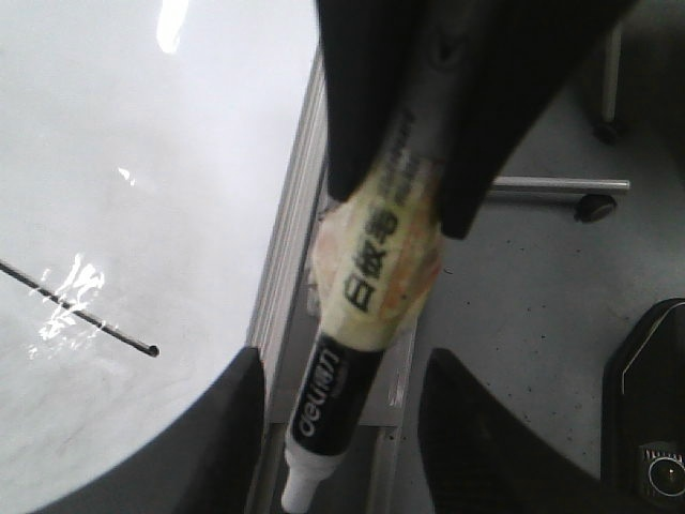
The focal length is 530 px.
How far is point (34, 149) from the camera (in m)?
0.214
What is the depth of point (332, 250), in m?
0.108
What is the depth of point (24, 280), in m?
0.207
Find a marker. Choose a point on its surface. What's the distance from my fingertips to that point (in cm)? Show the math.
Where the fingertips would meet: pixel (341, 385), depth: about 11.6 cm
Marker: pixel (377, 246), depth: about 9.8 cm
Forward = object depth - fingertip depth = 9.8 - 11.6 = -1.8 cm
Right of the fingertips: about 0.7 cm
Down from the fingertips: about -3.1 cm
Distance = sqrt(forward^2 + right^2 + down^2) = sqrt((-1.8)^2 + 0.7^2 + (-3.1)^2) = 3.7 cm
